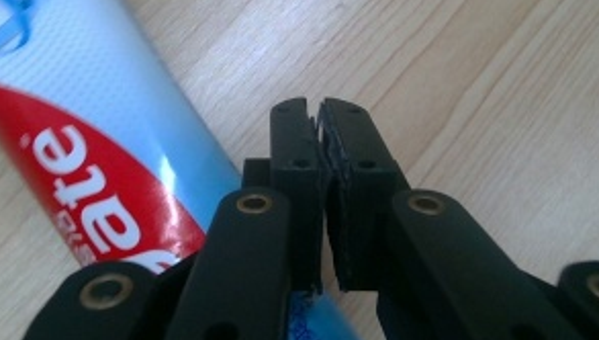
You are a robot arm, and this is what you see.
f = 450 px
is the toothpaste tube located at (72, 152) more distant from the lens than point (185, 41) nope
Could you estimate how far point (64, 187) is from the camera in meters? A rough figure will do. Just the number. 0.10
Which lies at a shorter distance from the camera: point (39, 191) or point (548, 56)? point (39, 191)
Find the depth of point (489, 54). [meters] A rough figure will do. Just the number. 0.14
